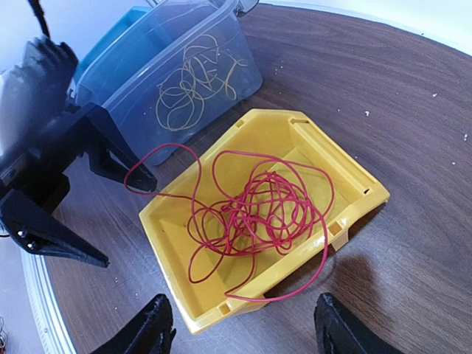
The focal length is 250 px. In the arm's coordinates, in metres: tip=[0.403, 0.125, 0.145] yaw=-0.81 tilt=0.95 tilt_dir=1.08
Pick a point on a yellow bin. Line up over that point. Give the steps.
Yellow bin: pixel (284, 134)
Where the gripper would land: (304, 297)
Error right in the image ≈ 0.003 m
Error up in the image ≈ 0.148 m
Image right, in the arm's axes = (cos(yaw), sin(yaw)) = (cos(-0.81), sin(-0.81)) = (0.689, -0.724)
Image up, in the arm's axes = (-sin(yaw), cos(yaw)) = (0.724, 0.689)
Move = error right · image right + error up · image up = 0.003 · (0.689, -0.724) + 0.148 · (0.724, 0.689) = (0.109, 0.100) m
Target = tip + move = (0.403, 0.125) + (0.109, 0.100) = (0.512, 0.225) m
Distance to move = √(0.109² + 0.100²) = 0.148 m
Lined up to begin with (within 0.02 m)? 0.148 ≥ 0.02, so no
